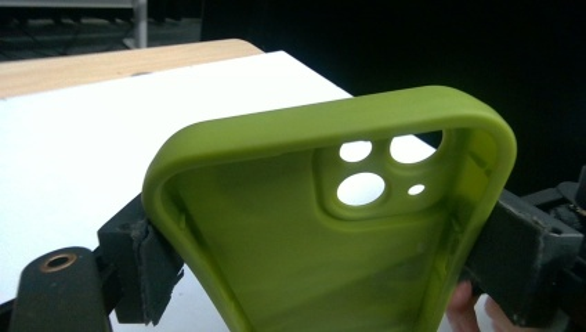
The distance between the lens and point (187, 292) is 7.7 inches.
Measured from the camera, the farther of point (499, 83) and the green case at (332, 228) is point (499, 83).
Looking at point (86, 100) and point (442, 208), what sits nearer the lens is point (442, 208).
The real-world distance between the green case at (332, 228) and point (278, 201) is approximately 0.7 inches.
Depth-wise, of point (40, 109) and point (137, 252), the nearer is point (137, 252).
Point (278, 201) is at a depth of 3.1 inches.
